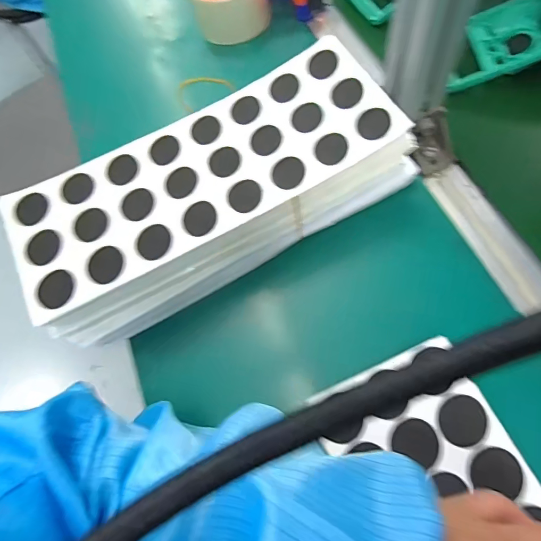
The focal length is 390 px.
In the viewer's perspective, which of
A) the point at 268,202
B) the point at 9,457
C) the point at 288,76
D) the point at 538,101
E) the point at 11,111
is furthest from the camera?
the point at 11,111

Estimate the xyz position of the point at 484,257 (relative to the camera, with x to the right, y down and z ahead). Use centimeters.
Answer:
(18.2, -1.2, 32.9)

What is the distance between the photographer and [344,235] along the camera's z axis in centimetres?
35.1

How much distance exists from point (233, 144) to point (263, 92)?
5.6cm

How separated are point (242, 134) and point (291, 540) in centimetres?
27.4

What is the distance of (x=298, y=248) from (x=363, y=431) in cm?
15.8

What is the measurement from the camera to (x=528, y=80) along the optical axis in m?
0.411

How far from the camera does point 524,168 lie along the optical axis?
1.380 feet

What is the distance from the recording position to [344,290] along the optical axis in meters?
0.355

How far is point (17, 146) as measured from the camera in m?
0.910

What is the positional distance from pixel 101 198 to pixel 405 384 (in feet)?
0.893

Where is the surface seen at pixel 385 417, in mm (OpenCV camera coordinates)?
(84, 106, 284)

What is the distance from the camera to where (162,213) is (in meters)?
0.298

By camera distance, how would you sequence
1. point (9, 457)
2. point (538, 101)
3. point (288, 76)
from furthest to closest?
point (538, 101) > point (288, 76) > point (9, 457)

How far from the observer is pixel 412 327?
339mm

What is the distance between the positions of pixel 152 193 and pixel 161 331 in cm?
12.0

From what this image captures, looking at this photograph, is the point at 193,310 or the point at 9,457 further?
the point at 193,310

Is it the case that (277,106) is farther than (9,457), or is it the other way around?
(277,106)

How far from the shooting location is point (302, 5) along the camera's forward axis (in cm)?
46.3

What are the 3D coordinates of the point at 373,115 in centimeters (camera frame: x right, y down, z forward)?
(8.0, -12.0, 30.0)

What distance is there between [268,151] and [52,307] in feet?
0.638

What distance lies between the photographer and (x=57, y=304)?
0.276m

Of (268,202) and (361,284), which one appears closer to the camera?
(268,202)
